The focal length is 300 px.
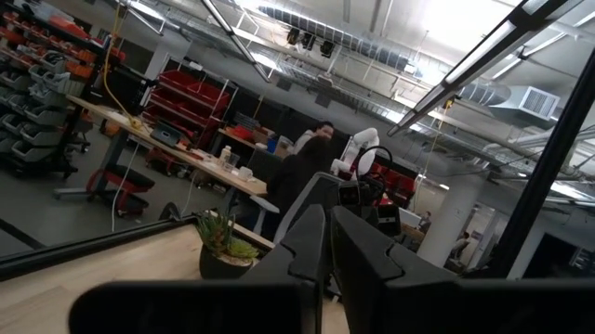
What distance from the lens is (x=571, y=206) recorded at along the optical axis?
14.548 ft

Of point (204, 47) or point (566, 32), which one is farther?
point (204, 47)

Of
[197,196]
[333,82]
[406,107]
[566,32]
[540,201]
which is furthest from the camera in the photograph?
[333,82]

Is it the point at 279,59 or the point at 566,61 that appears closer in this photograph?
the point at 566,61

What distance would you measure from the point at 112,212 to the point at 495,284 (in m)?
3.057

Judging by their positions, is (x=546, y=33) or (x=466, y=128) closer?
(x=546, y=33)

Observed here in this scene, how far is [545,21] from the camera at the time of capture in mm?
1523

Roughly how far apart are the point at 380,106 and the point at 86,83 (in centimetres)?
378.3

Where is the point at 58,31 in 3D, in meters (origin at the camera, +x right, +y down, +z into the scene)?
(-1.993, -1.149, 2.456)

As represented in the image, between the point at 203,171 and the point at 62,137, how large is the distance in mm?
1549

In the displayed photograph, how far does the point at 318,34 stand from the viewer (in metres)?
3.878

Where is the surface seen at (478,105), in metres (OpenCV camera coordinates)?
(2.329, -0.847, 3.896)

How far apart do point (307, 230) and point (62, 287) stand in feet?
1.475

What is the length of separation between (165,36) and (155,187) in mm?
2771

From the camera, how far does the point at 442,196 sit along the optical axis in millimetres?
4731

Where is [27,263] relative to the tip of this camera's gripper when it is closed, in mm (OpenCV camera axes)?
(-355, 99, 268)

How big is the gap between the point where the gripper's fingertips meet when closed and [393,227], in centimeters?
51.3

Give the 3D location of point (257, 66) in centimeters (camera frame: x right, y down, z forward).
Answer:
(-70.5, -171.5, 495.6)

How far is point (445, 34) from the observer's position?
324.5 centimetres

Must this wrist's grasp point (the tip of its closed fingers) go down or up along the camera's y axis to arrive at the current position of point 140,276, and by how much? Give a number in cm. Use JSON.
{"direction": "down", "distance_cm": 15.2}

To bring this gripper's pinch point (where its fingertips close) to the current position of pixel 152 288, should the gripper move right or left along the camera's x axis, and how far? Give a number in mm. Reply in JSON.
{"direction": "left", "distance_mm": 27}

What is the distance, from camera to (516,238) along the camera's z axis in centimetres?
68.1

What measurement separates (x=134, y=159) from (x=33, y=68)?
5.461ft

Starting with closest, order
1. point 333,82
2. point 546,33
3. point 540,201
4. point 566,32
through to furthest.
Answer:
point 540,201 → point 566,32 → point 546,33 → point 333,82

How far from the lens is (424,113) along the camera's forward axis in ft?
12.977

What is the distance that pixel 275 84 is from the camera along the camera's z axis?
5.014 m

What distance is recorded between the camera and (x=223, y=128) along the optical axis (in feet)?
15.366
